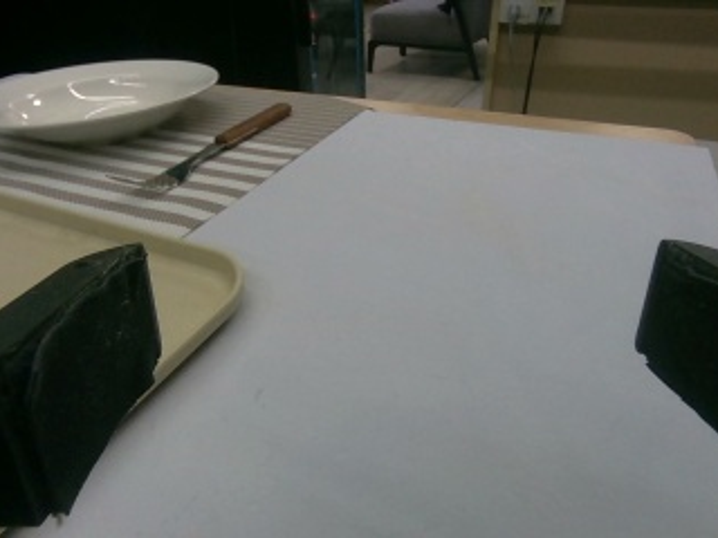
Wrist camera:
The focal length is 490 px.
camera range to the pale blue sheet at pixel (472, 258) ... 25.7 centimetres
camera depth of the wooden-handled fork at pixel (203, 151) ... 38.8 centimetres
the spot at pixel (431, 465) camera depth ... 15.9 centimetres
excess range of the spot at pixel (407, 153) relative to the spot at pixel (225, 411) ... 19.9 centimetres
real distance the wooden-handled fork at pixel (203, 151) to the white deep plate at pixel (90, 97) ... 20.1 centimetres
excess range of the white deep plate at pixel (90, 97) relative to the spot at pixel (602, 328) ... 28.7 centimetres
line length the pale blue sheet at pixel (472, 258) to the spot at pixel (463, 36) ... 323.4 centimetres
